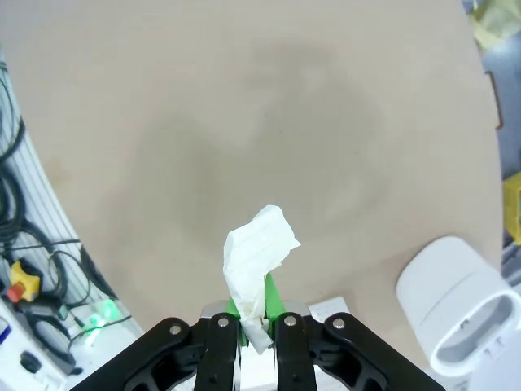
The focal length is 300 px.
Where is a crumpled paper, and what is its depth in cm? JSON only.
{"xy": [258, 257], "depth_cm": 11.7}
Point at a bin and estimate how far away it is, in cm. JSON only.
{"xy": [457, 303], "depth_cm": 25.5}
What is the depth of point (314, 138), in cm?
31.3
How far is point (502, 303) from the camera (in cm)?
28.1
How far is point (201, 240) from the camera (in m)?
0.364
